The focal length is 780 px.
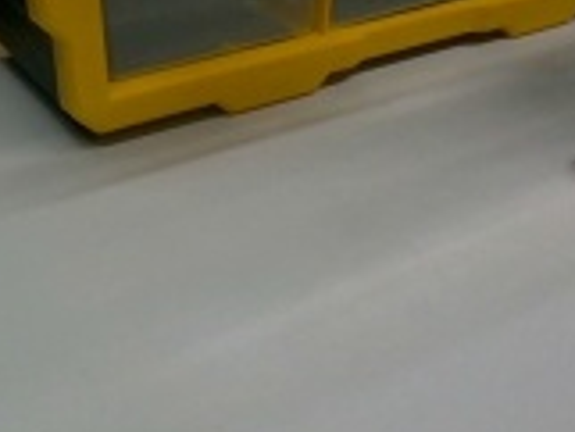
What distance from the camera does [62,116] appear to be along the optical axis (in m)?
0.371

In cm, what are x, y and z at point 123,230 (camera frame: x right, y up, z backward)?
(-6.4, -0.6, -29.5)

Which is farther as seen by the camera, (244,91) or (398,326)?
(244,91)

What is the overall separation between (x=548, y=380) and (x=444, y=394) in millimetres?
33

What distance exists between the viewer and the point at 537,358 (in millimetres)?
247

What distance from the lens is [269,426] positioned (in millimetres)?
218

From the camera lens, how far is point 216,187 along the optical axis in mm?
324

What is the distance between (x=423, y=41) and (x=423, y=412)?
10.12 inches

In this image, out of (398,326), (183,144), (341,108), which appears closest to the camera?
(398,326)

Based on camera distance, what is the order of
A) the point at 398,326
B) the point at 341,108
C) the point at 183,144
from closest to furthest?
the point at 398,326
the point at 183,144
the point at 341,108

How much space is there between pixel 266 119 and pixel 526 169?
4.70 inches

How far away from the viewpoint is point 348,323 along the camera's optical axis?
25.7 centimetres

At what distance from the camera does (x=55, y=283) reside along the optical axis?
0.266 m

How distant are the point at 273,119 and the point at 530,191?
12.1 cm

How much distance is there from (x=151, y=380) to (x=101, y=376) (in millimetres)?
16

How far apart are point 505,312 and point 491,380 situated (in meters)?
0.034

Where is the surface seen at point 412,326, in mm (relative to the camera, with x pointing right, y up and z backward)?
(40, -37, -257)

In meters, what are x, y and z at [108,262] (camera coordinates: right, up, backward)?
(-0.065, -0.017, -0.278)

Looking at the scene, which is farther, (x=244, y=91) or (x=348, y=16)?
(x=348, y=16)

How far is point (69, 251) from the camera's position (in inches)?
11.12

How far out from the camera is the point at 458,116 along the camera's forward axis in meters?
0.385

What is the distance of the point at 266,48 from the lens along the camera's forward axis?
0.377 meters
